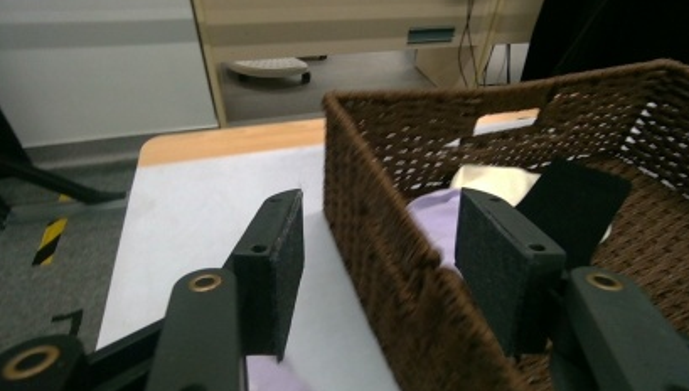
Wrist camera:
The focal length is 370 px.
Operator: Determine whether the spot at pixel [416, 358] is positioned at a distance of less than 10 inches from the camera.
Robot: Yes
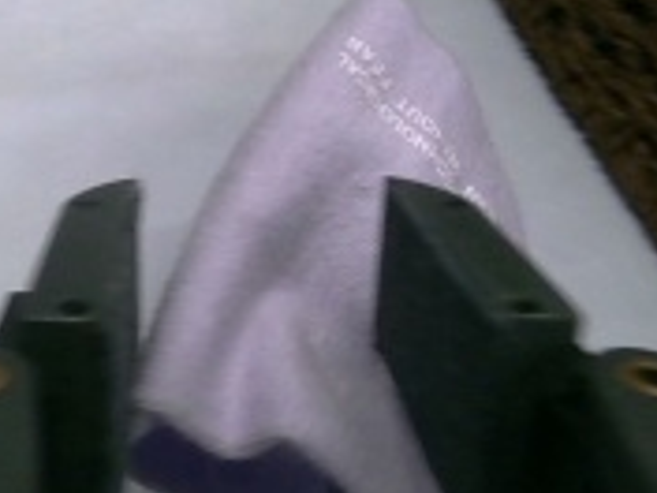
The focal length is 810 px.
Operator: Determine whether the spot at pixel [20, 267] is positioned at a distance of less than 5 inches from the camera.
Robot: No
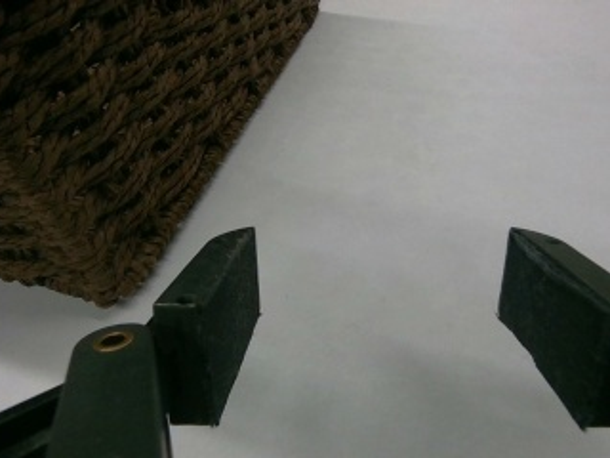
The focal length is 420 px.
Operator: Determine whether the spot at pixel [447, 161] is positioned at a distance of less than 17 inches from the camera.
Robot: Yes
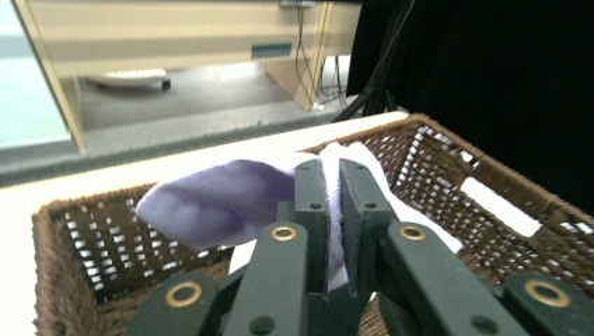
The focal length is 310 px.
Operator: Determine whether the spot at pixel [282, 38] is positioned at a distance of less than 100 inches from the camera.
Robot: Yes
